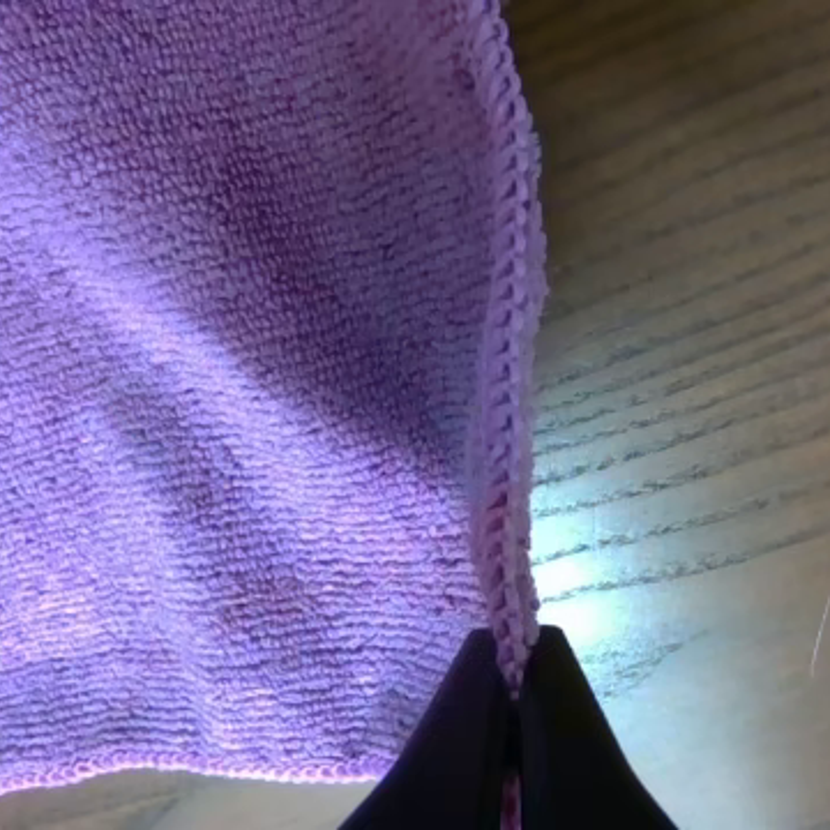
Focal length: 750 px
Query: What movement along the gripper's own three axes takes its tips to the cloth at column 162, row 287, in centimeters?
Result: 5.3 cm to the left, 4.1 cm up and 3.8 cm forward
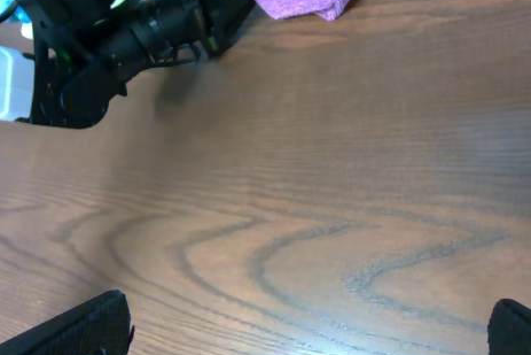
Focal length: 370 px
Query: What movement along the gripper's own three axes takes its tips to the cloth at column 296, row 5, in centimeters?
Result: 1.4 cm to the left, 8.4 cm up and 34.7 cm forward
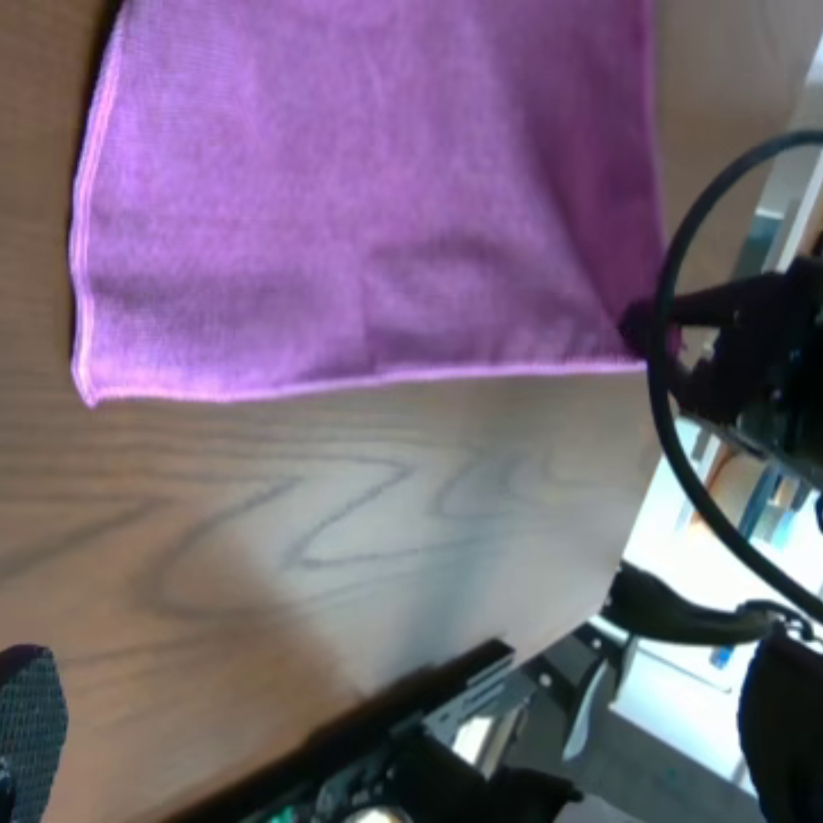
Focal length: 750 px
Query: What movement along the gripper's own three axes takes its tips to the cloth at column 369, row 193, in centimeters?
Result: 0.8 cm to the left, 1.1 cm up and 28.8 cm forward
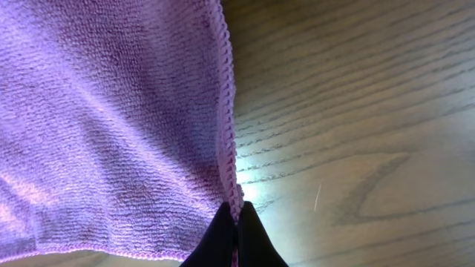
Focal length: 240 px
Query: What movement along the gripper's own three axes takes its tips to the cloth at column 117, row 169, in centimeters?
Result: 6.2 cm to the left, 0.1 cm up and 3.4 cm forward
